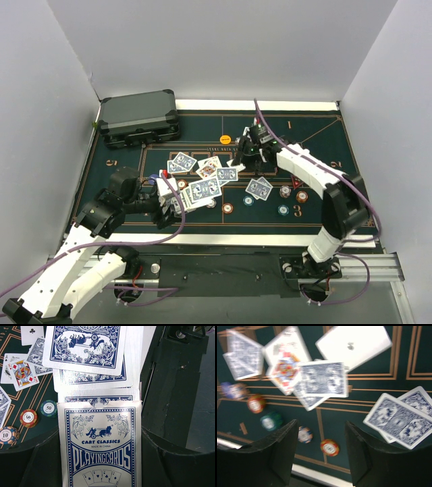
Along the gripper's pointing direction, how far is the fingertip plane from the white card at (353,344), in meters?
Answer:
0.106m
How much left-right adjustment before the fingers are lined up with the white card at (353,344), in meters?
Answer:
Right: 0.045m
